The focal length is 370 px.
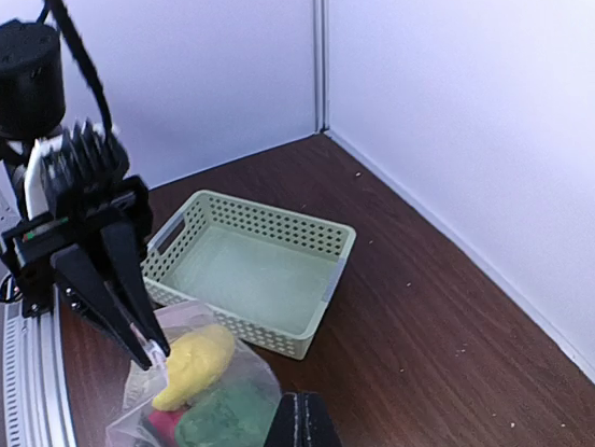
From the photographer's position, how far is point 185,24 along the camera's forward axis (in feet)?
2.15

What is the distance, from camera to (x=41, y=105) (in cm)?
17.0

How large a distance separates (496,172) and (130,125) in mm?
722

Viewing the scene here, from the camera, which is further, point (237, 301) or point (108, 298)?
point (237, 301)

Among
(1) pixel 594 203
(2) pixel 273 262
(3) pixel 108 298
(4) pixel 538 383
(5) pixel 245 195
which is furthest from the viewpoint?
(5) pixel 245 195

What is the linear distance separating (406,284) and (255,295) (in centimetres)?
24.4

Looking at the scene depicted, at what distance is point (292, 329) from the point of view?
0.53 m

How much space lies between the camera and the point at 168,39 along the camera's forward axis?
2.156ft

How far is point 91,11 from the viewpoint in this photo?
1.774 ft

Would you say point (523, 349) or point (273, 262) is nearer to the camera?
point (523, 349)

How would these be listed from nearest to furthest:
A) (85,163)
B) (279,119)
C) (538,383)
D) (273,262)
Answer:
(85,163) → (538,383) → (273,262) → (279,119)

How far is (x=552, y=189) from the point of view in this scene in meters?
0.44

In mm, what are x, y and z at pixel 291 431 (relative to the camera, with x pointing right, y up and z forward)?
(-2, -47, 73)

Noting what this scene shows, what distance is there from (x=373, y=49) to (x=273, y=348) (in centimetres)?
60.3

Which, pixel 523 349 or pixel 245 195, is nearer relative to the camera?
pixel 523 349

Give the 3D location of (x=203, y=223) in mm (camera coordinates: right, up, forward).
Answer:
(-173, 0, 660)

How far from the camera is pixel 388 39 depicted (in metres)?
0.64

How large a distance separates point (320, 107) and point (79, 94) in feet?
1.97

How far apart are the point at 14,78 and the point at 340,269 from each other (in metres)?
0.44

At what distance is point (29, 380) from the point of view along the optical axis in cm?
44.0

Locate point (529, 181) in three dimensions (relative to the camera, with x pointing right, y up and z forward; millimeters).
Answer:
(351, 62, 473)

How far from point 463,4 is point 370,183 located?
418mm

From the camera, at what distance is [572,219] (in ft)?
1.38
